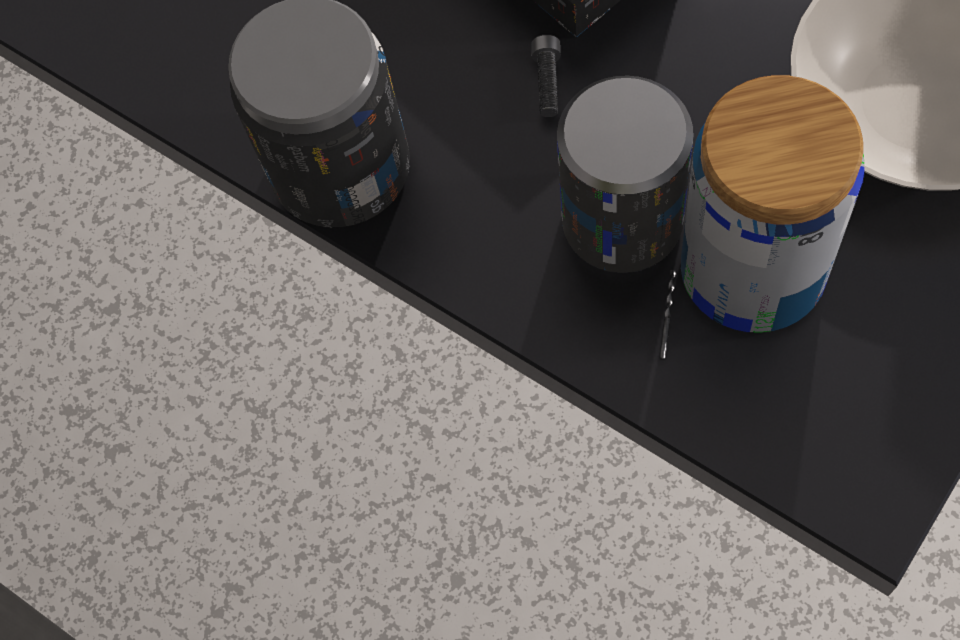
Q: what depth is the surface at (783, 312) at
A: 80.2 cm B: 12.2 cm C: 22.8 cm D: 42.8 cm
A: A
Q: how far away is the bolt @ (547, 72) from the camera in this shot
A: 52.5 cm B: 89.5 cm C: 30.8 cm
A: B
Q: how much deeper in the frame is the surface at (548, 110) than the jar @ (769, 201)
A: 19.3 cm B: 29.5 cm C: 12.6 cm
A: A
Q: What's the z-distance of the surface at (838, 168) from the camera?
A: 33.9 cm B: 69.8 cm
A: B
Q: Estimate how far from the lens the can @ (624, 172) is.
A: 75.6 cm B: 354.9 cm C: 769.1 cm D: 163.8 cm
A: A
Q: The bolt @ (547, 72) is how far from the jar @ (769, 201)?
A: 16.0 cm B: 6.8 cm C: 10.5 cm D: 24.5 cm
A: D
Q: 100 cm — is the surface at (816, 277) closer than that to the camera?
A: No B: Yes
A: B
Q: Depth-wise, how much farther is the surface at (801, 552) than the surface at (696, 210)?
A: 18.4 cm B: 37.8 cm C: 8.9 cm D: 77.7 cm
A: D
